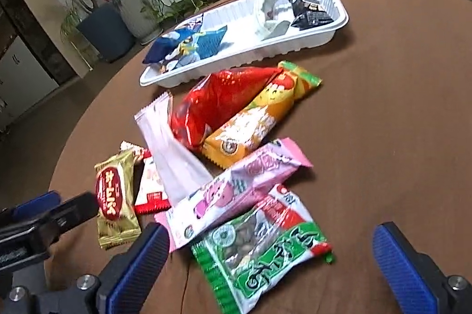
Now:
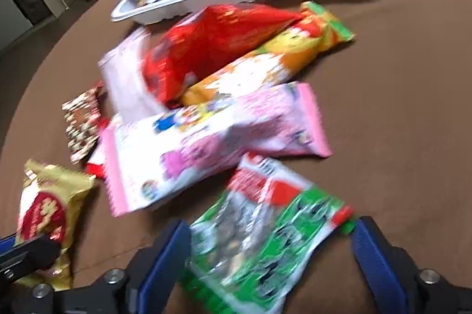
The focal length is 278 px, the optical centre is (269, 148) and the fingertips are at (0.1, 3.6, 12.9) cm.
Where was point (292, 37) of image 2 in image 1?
[272, 92]
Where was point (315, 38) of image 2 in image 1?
[290, 89]
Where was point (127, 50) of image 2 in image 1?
[157, 107]
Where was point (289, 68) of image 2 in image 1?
[273, 115]
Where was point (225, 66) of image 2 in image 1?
[230, 119]
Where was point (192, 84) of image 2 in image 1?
[209, 134]
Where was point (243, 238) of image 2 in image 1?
[256, 245]
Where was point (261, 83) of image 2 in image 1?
[255, 129]
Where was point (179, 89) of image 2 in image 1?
[200, 138]
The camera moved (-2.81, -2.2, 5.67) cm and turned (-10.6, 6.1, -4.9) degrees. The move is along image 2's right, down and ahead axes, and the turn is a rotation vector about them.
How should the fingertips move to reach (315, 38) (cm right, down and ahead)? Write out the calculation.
Same point in image 1: (290, 89)
Lens distortion: small
Corrected for the turn = (290, 89) rotated by (10.6, -6.1, 4.9) degrees = (268, 34)
Disparity in x = 268 − 315 = -47 px
Pixels from centre = 268 − 269 = -1 px
Depth = (focal length × move right − pixels from centre × move ahead) ÷ disparity = (278 × (-2.81) − (-1) × 5.67) ÷ (-47) = (-781.18 − (-5.67)) ÷ (-47) = -775.51 ÷ (-47) = 16.5 cm
Right of the camera ≈ 3.0 cm
Down from the camera ≈ -7.0 cm
From the fingertips = (right, down, depth) − fingertips = (3.0, -7.0, 16.5) − (0.1, 3.6, 12.9) = (2.9, -10.6, 3.6) cm
Between the fingers? no
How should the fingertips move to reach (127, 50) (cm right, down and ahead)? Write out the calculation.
Same point in image 1: (157, 107)
Lens distortion: too large to triangulate
Estimated depth ≈ 15.0 cm
Right of the camera ≈ -8.9 cm
Down from the camera ≈ -6.2 cm
From the fingertips = (right, down, depth) − fingertips = (-8.9, -6.2, 15.0) − (0.1, 3.6, 12.9) = (-9.0, -9.8, 2.1) cm
Between the fingers? no
